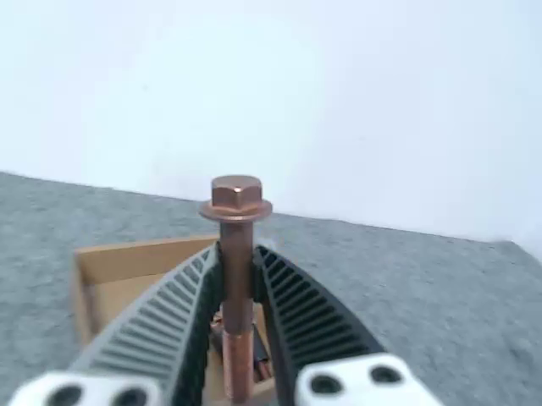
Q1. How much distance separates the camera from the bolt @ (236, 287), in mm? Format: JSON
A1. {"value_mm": 121}

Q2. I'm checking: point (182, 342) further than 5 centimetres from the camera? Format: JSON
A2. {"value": true}

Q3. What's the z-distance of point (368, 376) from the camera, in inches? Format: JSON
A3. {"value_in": 3}

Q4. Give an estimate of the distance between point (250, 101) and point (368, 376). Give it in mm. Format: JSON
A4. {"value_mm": 442}

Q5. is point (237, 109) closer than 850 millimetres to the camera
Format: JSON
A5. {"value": true}

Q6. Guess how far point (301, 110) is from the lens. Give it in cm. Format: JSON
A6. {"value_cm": 50}

